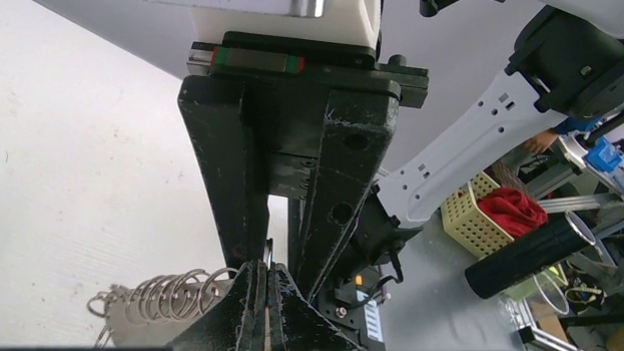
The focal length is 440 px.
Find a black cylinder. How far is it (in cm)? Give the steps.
Location: (562, 237)
Edges: (520, 238), (537, 272)
Size in the image = √((537 - 520)² + (272 - 238)²) = 38 px
Real size ≈ 6.6 cm
Depth = focal length × real size / size in the image = 440 × 6.6 / 38 = 76.4 cm
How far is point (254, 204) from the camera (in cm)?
17.5
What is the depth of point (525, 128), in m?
0.407
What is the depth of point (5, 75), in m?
0.501
